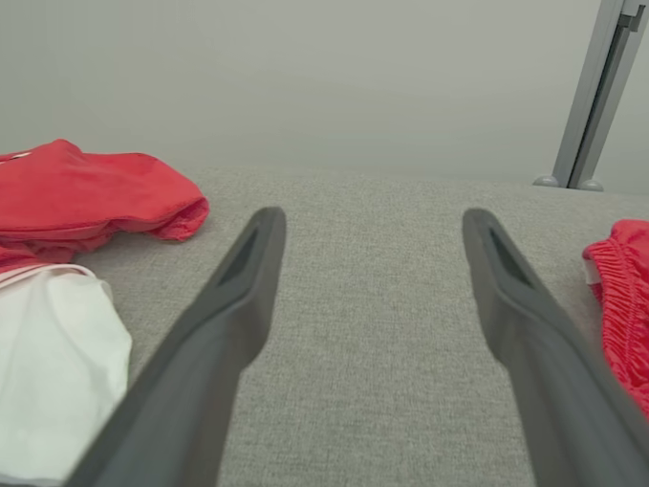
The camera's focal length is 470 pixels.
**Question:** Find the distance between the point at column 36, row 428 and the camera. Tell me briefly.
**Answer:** I'd say 201mm.

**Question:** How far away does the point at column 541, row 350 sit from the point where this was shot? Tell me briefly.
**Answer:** Looks like 71mm.

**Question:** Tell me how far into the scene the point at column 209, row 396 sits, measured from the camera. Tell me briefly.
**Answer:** 70mm, roughly.

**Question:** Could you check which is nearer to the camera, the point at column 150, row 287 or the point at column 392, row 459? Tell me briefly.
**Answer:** It's the point at column 392, row 459.

